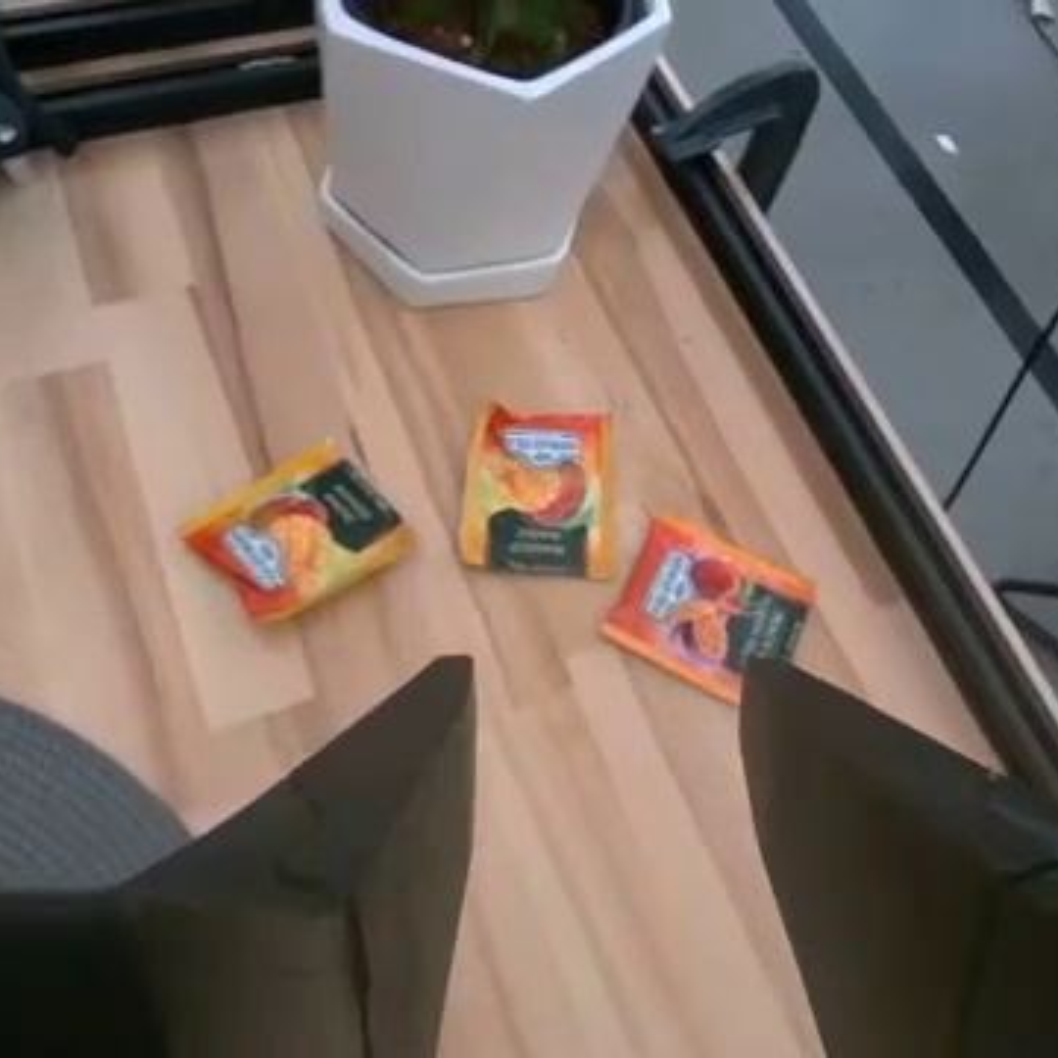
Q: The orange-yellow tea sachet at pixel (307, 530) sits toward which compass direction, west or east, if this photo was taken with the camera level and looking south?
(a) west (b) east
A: (b) east
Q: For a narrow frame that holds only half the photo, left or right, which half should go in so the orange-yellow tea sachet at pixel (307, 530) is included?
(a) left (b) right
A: (a) left
